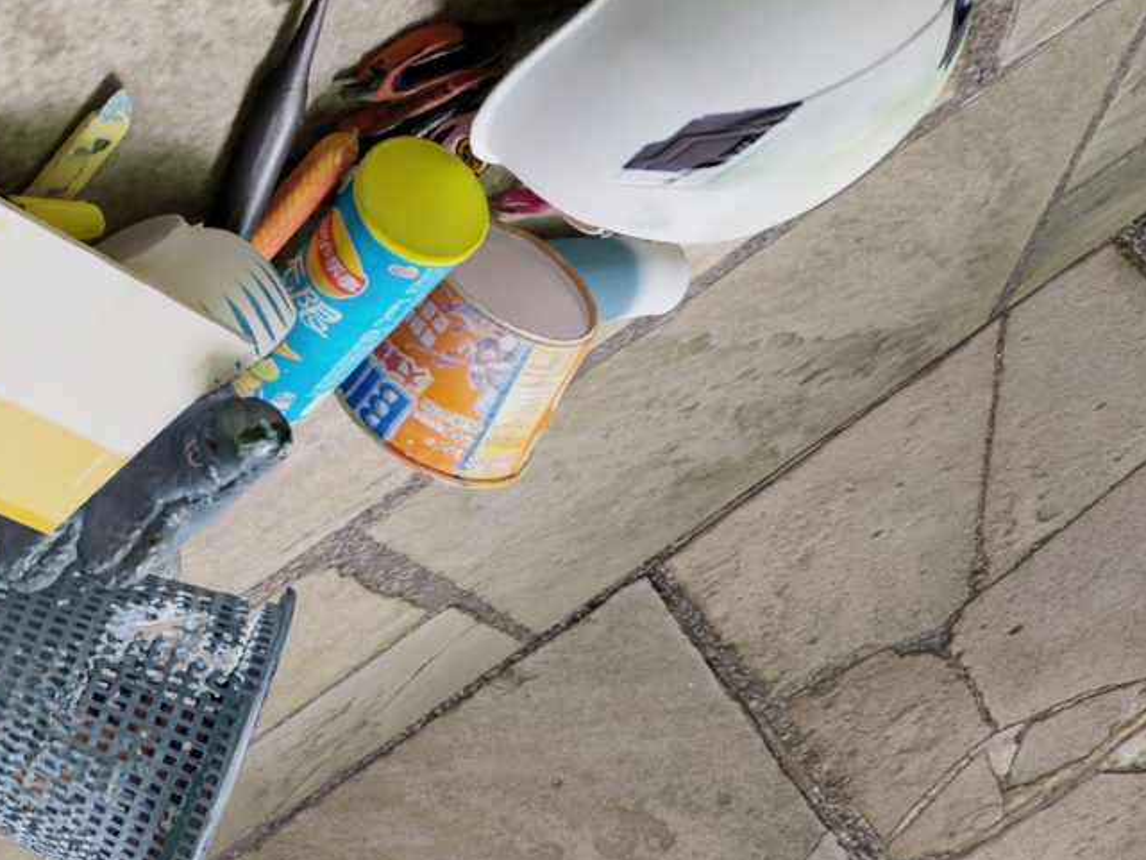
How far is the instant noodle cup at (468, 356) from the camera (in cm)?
101.2
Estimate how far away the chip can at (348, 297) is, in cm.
88.1
